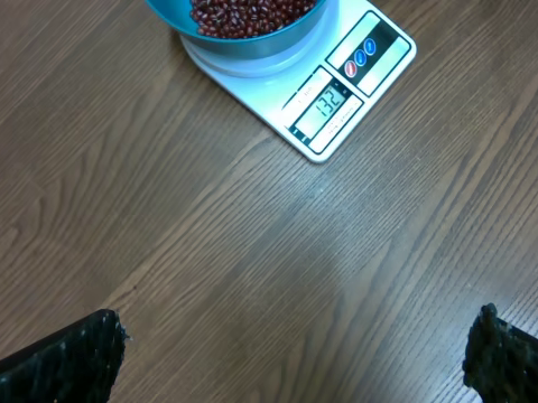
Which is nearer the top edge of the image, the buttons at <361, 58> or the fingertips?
The buttons at <361, 58> is closer to the top edge than the fingertips.

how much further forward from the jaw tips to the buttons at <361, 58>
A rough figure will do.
Roughly 0.30 m ahead of the tips.

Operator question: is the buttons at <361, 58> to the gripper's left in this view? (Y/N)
N

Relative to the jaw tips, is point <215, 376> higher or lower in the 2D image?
In the 2D image, point <215, 376> appears lower than the jaw tips.

